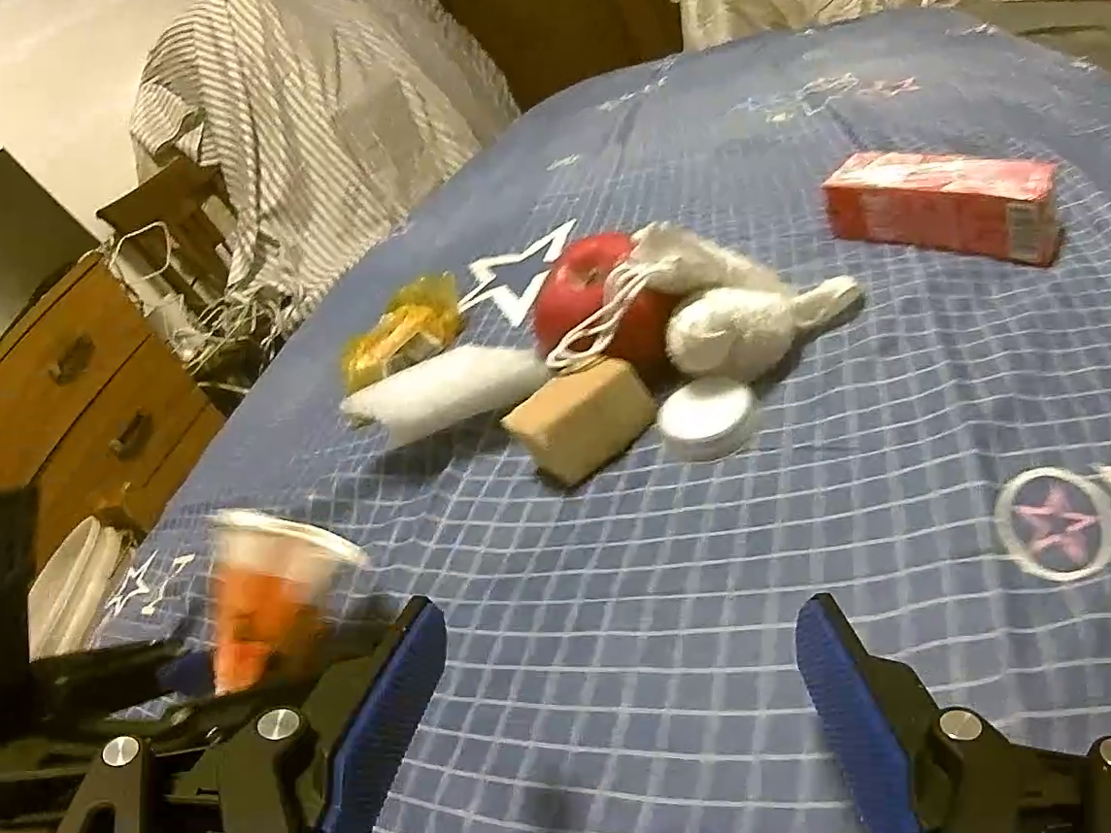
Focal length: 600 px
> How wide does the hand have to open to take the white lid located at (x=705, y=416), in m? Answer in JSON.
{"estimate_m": 0.037}
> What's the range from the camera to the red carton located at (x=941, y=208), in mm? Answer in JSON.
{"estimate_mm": 239}
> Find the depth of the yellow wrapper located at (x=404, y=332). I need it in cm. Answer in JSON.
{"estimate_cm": 34.6}
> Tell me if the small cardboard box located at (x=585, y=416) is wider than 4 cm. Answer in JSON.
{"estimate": true}
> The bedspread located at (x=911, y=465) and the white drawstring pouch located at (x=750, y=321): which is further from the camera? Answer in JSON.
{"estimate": "white drawstring pouch"}
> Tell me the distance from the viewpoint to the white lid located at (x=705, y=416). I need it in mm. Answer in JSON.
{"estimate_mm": 216}
